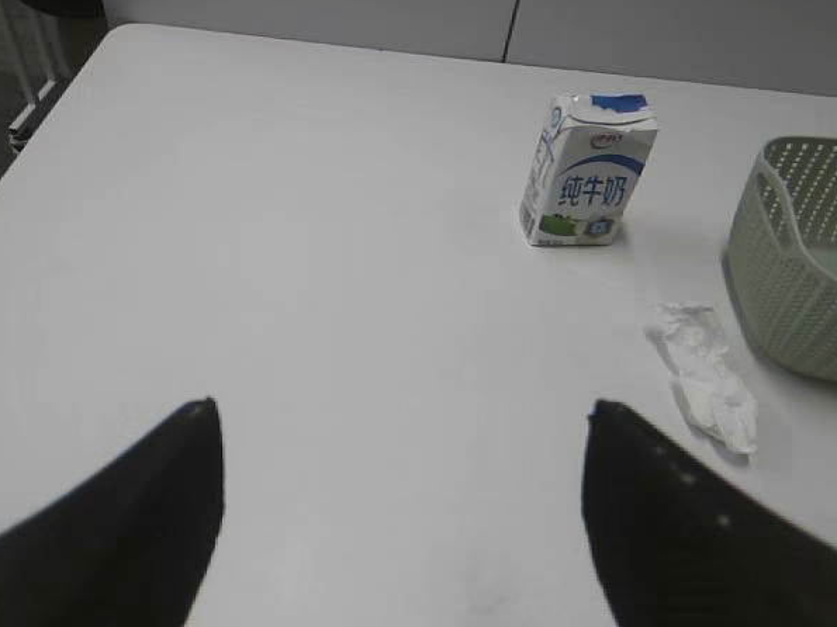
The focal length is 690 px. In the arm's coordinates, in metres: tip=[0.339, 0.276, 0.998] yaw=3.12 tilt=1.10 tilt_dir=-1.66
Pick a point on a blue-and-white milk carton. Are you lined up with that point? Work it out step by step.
Blue-and-white milk carton: pixel (585, 172)
Going straight down, the gripper lands: below the picture
Gap right in the picture ≈ 0.153 m
Gap up in the picture ≈ 0.312 m
Picture right, in the arm's axes = (cos(yaw), sin(yaw)) = (cos(3.12), sin(3.12)) = (-1.000, 0.022)
Picture up, in the arm's axes = (-sin(yaw), cos(yaw)) = (-0.022, -1.000)
Move = gap right * picture right + gap up * picture up = 0.153 * (-1.000, 0.022) + 0.312 * (-0.022, -1.000) = (-0.160, -0.309) m
Target = tip + move = (0.339, 0.276) + (-0.160, -0.309) = (0.179, -0.033) m
Length of the move = sqrt((-0.160)^2 + (-0.309)^2) = 0.348 m
Lined up (within 0.02 m)? 0.348 >= 0.02, so no
